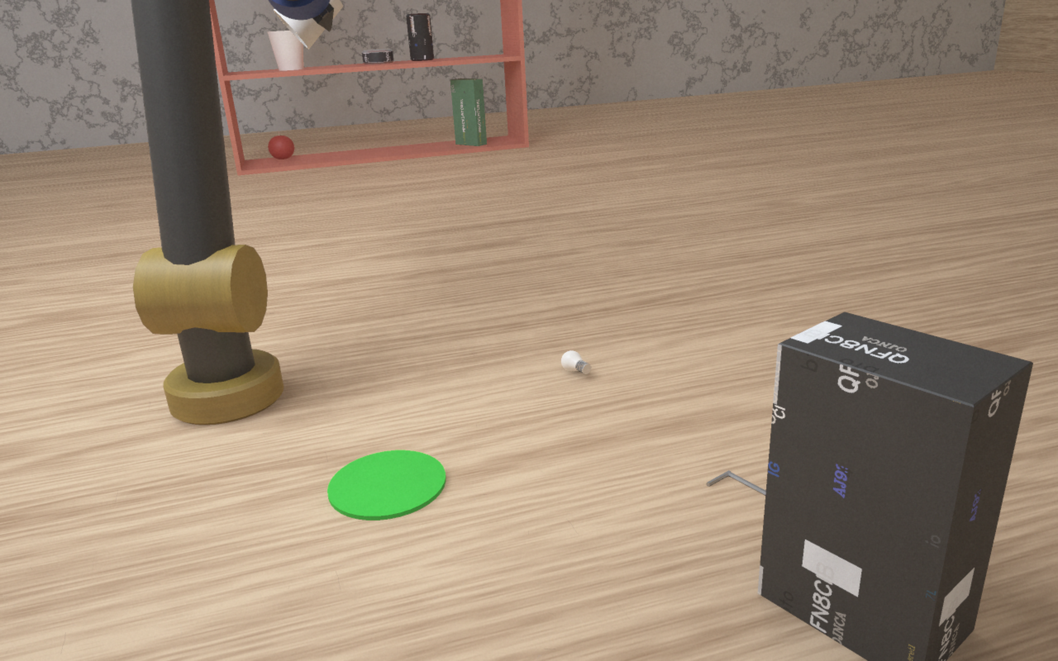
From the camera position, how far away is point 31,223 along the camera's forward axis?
62.45 inches

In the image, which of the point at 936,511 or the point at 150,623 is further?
the point at 150,623

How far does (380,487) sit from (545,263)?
0.60 meters

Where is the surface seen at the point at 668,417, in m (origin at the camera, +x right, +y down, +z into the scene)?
(0.128, 0.080, 0.698)

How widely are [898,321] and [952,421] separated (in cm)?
57.6

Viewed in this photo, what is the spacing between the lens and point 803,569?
447 millimetres

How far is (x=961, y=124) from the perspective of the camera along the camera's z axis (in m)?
2.19

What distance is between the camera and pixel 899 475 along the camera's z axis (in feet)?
1.25

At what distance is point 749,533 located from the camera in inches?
21.24

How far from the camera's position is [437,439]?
0.68 metres

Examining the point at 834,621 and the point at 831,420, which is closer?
the point at 831,420

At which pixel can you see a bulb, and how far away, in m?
(574,363), 0.783 m

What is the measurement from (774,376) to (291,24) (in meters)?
0.78

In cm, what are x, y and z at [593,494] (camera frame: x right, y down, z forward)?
(5.0, 12.8, 59.2)

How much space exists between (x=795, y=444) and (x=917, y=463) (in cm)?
6.8

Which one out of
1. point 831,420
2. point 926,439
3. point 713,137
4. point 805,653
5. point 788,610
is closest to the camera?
point 926,439

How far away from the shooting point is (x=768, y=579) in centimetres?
47.2

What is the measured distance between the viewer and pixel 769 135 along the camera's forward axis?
216.4 centimetres
